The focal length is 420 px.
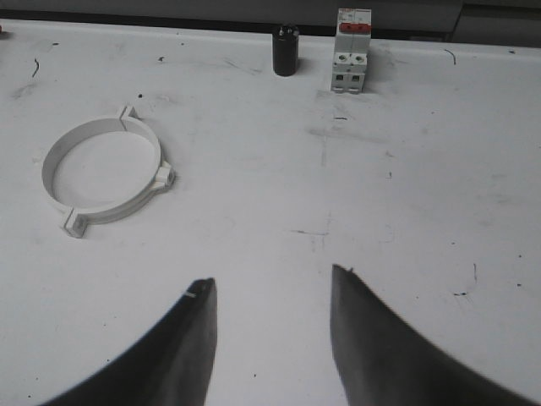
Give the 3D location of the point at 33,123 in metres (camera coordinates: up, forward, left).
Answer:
(0.078, 0.473, 0.264)

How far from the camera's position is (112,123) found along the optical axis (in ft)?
1.482

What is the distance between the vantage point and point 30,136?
0.463m

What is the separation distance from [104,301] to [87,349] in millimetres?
40

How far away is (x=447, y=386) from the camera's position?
64 mm

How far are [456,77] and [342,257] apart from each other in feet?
0.880

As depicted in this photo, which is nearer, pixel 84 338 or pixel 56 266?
pixel 84 338

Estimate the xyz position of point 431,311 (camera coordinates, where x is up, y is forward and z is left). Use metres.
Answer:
(-0.097, 0.345, -0.134)

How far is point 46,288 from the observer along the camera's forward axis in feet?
1.208

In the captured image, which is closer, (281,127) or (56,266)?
(56,266)

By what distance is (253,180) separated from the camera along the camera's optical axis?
1.384 ft

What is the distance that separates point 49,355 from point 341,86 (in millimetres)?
386

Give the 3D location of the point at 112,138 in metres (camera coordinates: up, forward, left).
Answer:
(0.060, 0.458, 0.171)

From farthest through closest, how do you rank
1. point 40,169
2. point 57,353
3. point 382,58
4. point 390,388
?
point 382,58 > point 40,169 > point 57,353 > point 390,388

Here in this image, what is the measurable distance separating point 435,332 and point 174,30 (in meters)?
0.466

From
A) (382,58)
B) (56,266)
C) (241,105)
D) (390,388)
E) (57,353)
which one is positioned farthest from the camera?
(382,58)

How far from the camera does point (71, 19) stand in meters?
0.572

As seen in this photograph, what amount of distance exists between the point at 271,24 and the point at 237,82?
104 millimetres

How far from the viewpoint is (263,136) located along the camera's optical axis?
1.479 ft

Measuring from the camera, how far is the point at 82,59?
52.7 cm

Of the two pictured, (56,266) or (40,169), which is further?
(40,169)

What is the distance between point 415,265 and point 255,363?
0.525 feet

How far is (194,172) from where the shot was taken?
0.430m
